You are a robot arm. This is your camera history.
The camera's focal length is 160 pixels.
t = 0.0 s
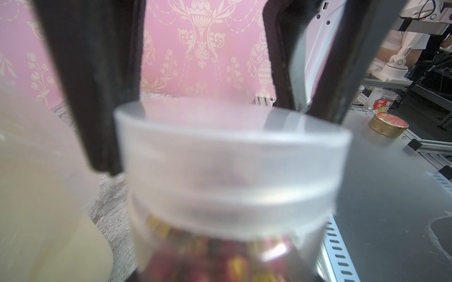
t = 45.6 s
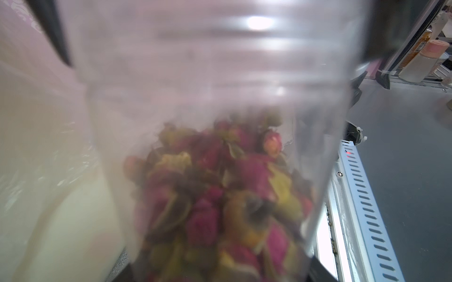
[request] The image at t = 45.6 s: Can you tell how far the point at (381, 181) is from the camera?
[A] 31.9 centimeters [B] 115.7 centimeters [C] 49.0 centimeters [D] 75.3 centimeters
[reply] A
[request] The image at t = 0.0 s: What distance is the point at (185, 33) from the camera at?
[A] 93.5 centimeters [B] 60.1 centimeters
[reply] B
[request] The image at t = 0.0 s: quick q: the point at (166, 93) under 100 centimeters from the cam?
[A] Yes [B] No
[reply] A
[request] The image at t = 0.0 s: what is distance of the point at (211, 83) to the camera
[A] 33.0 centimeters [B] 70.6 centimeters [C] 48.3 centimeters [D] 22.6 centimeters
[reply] B
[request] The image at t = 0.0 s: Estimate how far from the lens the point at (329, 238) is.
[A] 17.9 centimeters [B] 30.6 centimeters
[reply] B
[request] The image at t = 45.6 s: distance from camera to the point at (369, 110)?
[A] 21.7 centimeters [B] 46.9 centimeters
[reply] B
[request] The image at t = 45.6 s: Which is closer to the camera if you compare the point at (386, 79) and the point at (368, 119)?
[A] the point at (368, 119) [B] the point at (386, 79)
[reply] A
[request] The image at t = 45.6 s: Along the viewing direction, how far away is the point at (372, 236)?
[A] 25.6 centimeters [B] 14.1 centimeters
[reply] A
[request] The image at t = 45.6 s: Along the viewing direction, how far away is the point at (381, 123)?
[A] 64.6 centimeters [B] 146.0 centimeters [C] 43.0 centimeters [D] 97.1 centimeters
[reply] C
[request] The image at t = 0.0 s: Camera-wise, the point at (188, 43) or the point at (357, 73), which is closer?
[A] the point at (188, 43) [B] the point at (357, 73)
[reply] B
